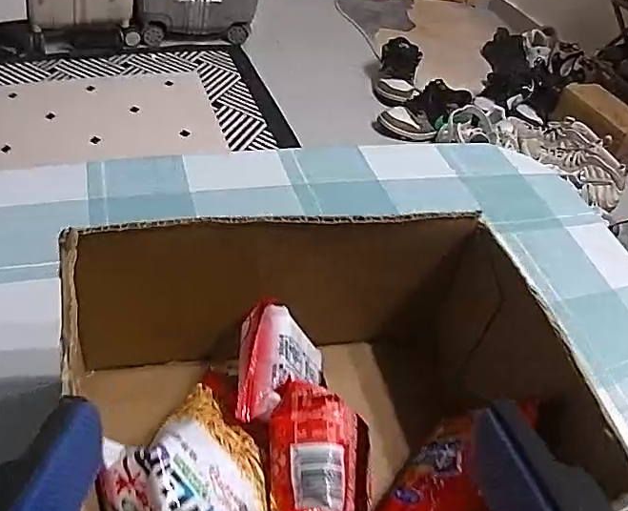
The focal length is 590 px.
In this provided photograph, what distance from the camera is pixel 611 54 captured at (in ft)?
7.187

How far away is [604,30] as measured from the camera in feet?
8.075

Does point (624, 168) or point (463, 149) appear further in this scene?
point (624, 168)

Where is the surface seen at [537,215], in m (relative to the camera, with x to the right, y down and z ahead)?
(0.235, -0.041, 0.588)

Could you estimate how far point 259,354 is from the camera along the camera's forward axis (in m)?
0.293

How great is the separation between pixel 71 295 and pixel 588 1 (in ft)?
9.889

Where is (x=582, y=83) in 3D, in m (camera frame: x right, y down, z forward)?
(1.134, -0.719, 2.225)

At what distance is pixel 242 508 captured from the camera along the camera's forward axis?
0.249 meters

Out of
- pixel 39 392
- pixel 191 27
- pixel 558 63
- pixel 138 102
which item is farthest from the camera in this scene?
pixel 558 63

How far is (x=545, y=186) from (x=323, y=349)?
38.4 centimetres

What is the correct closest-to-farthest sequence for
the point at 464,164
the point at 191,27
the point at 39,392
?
the point at 39,392 < the point at 464,164 < the point at 191,27

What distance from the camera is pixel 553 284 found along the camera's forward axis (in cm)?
50.8

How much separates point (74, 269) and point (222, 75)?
1.695 meters

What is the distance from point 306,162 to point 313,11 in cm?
218.3

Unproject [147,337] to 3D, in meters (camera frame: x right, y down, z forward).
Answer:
(-0.098, 0.049, 0.337)

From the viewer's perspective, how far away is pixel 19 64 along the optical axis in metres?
1.704

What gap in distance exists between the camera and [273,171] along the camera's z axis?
54.4cm

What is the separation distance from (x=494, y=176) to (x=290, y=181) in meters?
0.238

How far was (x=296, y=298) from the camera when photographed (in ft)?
1.153

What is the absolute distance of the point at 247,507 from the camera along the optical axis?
0.828 ft

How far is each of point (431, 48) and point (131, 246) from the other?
2.430 metres

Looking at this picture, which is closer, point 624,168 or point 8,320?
point 8,320

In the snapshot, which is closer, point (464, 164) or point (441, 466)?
point (441, 466)
